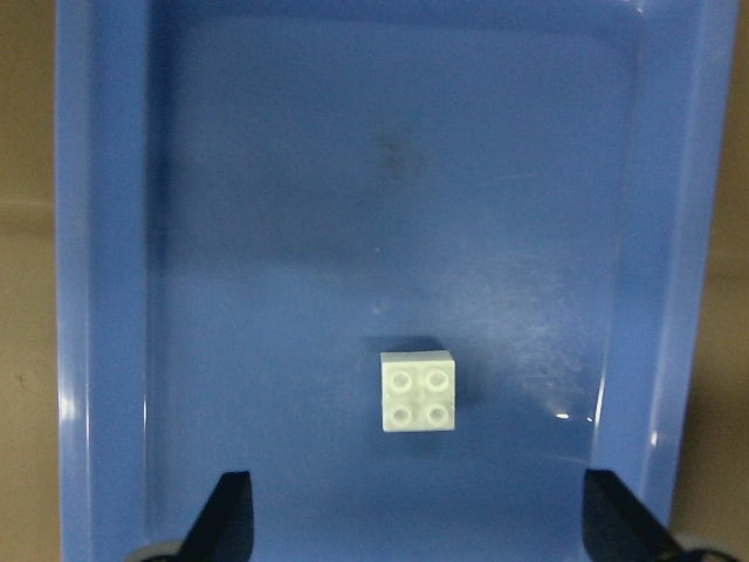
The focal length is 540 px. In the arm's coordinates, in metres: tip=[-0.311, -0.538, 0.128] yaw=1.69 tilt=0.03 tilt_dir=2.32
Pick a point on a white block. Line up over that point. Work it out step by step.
White block: at (417, 377)
Going straight down, the gripper lands at: (398, 379)
Offset right in the picture ≈ 0.009 m
Offset up in the picture ≈ 0.001 m
Picture right, in the arm's axes = (cos(yaw), sin(yaw)) = (cos(1.69), sin(1.69)) = (-0.119, 0.993)
Picture up, in the arm's axes = (-sin(yaw), cos(yaw)) = (-0.993, -0.119)
Move = offset right * picture right + offset up * picture up = 0.009 * (-0.119, 0.993) + 0.001 * (-0.993, -0.119) = (-0.002, 0.009) m
New position = tip + move = (-0.311, -0.538) + (-0.002, 0.009) = (-0.313, -0.529) m
Distance to move = sqrt((-0.002)^2 + 0.009^2) = 0.009 m
Lined up before the move (within 0.02 m)? 0.009 < 0.02, so yes
